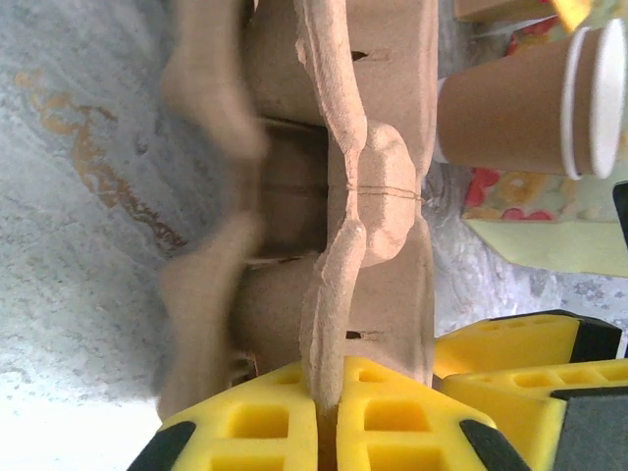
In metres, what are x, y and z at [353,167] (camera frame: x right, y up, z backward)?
(0.008, 0.015, -0.083)

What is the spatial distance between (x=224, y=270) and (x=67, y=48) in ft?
0.27

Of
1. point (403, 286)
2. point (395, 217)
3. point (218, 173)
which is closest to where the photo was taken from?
point (395, 217)

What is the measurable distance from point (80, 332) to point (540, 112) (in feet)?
0.79

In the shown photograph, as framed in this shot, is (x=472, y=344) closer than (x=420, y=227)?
No

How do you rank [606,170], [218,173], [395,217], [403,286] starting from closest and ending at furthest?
[395,217] < [403,286] < [218,173] < [606,170]

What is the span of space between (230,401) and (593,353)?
0.537ft

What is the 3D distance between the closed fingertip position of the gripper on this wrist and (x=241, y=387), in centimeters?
2.4

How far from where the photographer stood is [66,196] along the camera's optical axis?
0.12 meters

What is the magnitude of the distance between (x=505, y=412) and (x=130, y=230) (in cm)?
13.3

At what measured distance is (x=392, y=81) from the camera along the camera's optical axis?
0.425 feet

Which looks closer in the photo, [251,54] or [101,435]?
[251,54]

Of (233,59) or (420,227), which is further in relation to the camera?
(420,227)

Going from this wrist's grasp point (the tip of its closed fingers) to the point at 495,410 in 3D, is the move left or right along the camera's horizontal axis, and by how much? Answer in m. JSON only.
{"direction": "right", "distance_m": 0.052}

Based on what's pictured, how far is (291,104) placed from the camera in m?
0.10

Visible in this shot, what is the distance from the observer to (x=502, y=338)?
0.17m

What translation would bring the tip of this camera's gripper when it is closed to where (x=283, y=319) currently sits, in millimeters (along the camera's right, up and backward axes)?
(-11, 12, -12)

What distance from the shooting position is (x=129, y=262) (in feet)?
0.43

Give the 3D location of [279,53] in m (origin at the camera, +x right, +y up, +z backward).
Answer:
(-0.010, 0.046, -0.097)

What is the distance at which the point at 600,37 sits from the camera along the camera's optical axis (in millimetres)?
196

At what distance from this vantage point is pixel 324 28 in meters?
0.07

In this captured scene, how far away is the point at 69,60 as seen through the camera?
0.11 m

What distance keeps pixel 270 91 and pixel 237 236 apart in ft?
0.14

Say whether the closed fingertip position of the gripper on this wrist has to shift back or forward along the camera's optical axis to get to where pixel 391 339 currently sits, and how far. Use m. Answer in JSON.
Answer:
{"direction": "forward", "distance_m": 0.032}

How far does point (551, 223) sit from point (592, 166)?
93 millimetres

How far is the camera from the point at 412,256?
128 millimetres

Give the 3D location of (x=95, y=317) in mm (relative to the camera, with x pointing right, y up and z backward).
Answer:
(-74, -27, -126)
